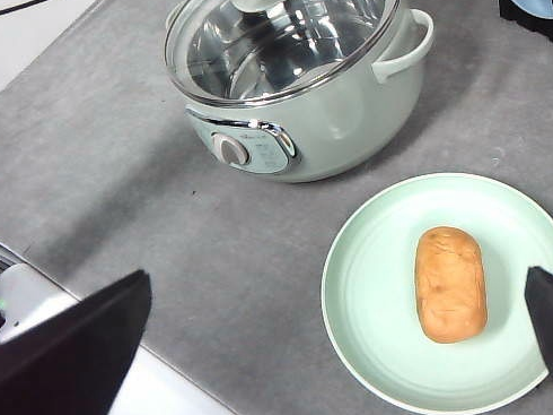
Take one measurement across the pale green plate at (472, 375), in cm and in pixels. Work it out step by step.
Physical size: about 19.8 cm
Opposite edges: (404, 408), (486, 179)
Size in pixels = sqrt((486 - 404)^2 + (408 - 179)^2) = 243 px
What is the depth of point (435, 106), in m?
0.544
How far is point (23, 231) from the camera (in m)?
0.621
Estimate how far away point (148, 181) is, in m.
0.607
